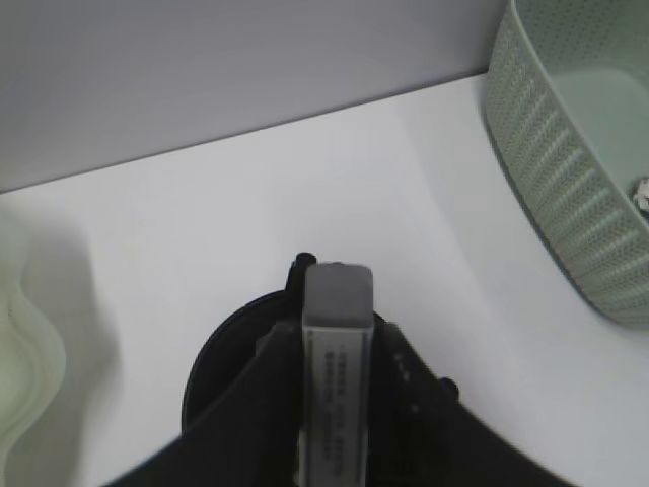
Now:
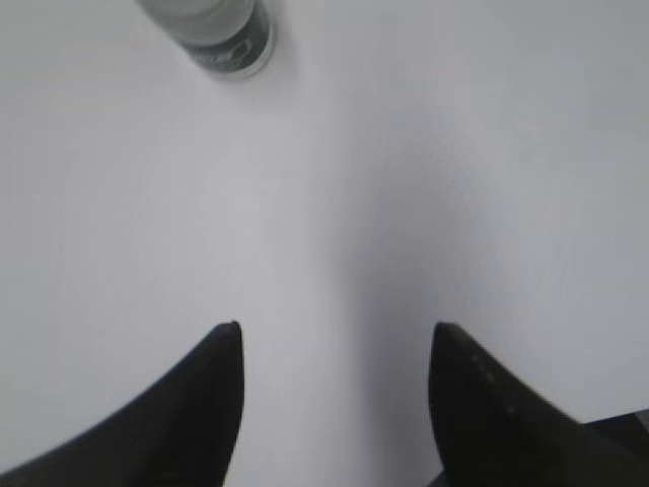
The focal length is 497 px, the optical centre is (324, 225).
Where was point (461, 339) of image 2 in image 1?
on the gripper
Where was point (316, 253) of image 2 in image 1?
out of view
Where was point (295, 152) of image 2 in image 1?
out of view
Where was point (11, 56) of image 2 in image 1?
out of view
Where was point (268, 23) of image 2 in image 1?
out of view
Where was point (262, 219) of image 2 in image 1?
out of view
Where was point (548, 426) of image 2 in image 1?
on the gripper
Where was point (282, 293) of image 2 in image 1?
out of view
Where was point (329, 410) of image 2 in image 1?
out of view
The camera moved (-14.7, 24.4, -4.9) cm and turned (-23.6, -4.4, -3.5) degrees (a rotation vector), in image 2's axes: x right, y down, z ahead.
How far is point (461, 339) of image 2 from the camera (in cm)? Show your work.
Same point in image 1: it moves with the camera, so can't triangulate
Depth by eye ~ 10.7 cm
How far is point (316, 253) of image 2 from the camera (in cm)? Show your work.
Same point in image 1: out of view, so can't triangulate
Depth by eye ~ 34.1 cm
